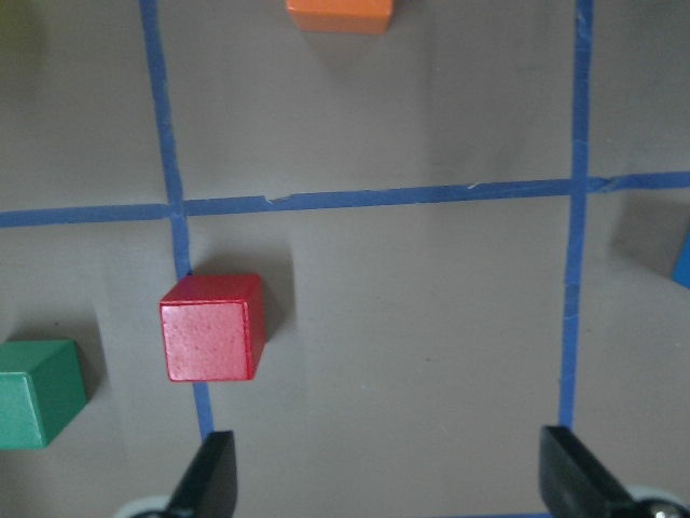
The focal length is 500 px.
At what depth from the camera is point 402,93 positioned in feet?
0.947

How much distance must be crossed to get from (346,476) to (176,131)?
0.842 feet

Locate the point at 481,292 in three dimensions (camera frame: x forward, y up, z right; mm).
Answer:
(319, -22, 85)

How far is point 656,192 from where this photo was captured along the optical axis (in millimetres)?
303

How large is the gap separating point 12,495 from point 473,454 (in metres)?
0.333

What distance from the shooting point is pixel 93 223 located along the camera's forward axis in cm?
30.9

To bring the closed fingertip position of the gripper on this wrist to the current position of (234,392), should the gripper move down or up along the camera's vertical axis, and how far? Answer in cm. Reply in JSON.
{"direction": "down", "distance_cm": 3.2}

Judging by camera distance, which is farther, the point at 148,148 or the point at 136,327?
the point at 136,327

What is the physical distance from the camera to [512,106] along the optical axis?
29.0 centimetres

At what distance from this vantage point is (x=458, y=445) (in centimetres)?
34.8

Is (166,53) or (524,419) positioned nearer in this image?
(166,53)

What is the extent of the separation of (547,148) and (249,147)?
0.577ft

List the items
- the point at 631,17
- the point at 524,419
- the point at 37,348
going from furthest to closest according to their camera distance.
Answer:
the point at 524,419 → the point at 37,348 → the point at 631,17

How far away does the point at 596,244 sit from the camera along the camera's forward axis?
311 millimetres

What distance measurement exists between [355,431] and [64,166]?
0.822 feet

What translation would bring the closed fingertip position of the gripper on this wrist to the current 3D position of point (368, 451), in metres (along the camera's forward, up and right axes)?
(0.189, -0.076, 0.003)

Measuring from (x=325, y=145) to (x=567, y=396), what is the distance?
0.231m

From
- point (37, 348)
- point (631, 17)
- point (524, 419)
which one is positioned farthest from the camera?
point (524, 419)

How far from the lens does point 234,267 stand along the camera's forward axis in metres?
0.316

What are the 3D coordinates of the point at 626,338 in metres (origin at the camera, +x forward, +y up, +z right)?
(0.327, -0.052, 0.183)

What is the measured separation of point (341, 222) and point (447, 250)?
0.069m

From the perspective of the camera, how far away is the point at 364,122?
293mm

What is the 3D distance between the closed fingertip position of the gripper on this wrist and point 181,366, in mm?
159

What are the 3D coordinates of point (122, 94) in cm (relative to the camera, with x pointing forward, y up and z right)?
(28.9, 9.5, -13.0)

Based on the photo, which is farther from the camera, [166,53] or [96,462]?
[96,462]

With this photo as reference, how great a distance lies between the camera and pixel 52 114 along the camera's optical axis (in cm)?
29.2

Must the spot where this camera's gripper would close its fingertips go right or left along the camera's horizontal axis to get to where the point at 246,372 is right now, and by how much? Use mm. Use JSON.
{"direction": "left", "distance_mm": 69}
